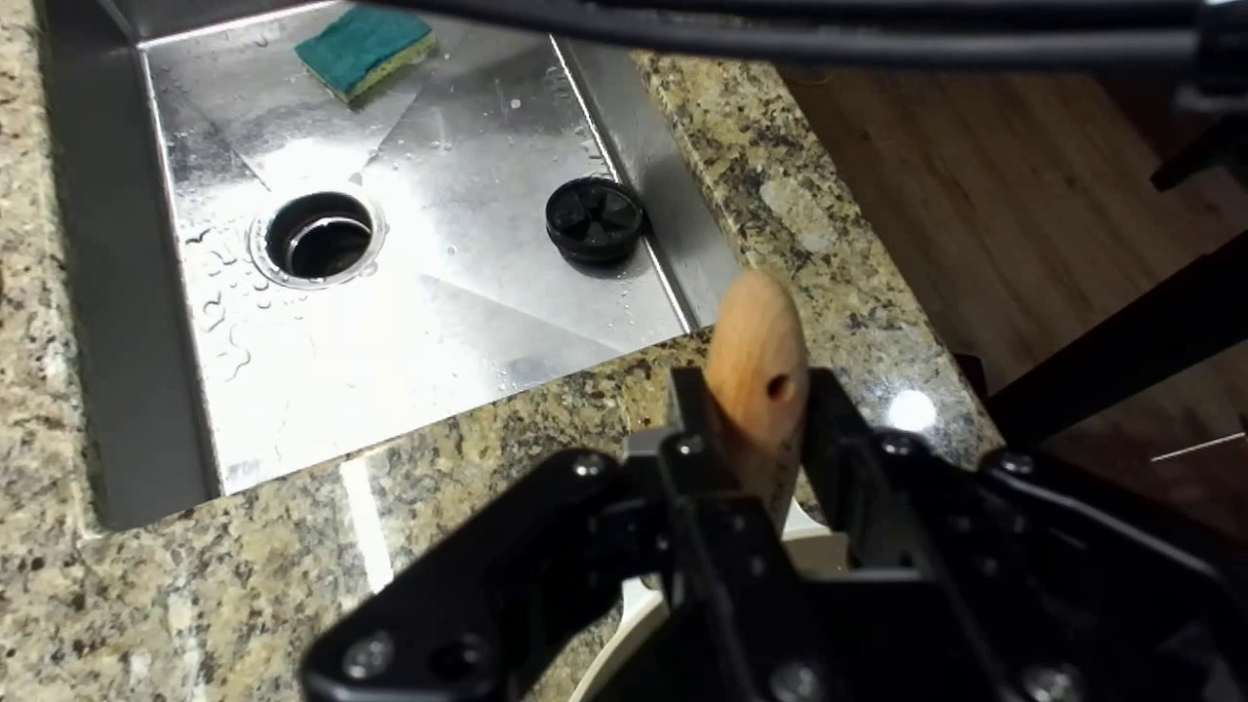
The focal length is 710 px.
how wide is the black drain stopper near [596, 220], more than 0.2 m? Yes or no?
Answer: No
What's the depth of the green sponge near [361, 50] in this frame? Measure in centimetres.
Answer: 67.7 cm
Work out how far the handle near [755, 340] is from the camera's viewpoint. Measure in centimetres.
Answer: 15.2 cm
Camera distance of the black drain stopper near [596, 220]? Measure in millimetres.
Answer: 618 mm
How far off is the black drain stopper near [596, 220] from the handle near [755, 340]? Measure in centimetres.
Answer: 48.2 cm
